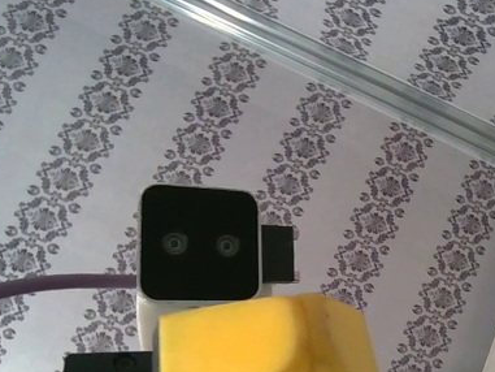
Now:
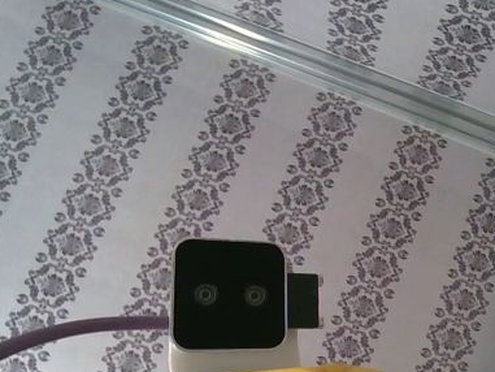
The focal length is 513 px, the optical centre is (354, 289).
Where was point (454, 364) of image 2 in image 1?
[429, 361]
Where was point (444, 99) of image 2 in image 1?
[434, 99]
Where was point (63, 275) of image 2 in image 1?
[33, 250]
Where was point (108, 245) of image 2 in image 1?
[84, 222]
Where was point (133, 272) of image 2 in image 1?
[109, 252]
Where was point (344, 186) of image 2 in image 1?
[330, 178]
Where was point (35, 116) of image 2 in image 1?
[12, 83]
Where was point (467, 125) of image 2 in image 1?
[453, 126]
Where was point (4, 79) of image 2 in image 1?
out of view
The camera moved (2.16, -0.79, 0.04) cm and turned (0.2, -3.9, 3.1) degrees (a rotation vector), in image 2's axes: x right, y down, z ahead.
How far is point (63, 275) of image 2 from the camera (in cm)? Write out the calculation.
In image 1: (33, 250)
Lens distortion: too large to triangulate
Depth ~ 68.8 cm
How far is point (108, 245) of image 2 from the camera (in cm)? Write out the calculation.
In image 1: (84, 222)
Lens distortion: small
Corrected for the turn = (84, 222) rotated by (-0.2, 3.9, -3.1) degrees = (124, 239)
Shift in x = 124 - 108 = 16 px
Pixels from centre = 124 - 354 = -230 px
Depth = (focal length * move right - pixels from centre * move ahead) / shift = (513 * 2.16 - (-230) * 0.04) / 16 = (1108.08 - (-9.2)) / 16 = 1117.28 / 16 = 69.8 cm
